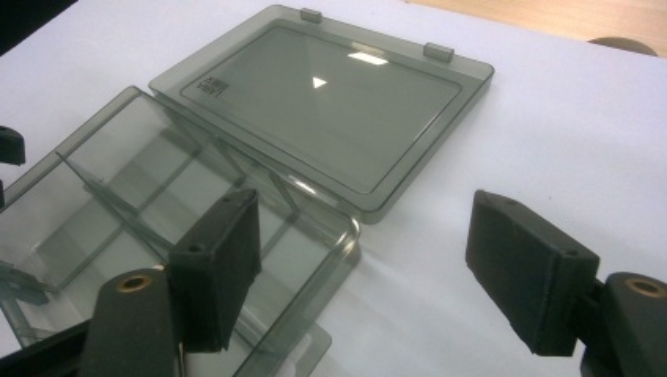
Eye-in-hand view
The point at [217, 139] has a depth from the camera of 19.5 cm.
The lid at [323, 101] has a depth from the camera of 24.4 cm.
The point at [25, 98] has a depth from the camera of 33.0 cm.
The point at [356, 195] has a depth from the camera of 20.1 cm.
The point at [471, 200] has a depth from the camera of 18.5 cm.
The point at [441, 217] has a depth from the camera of 18.4 cm.
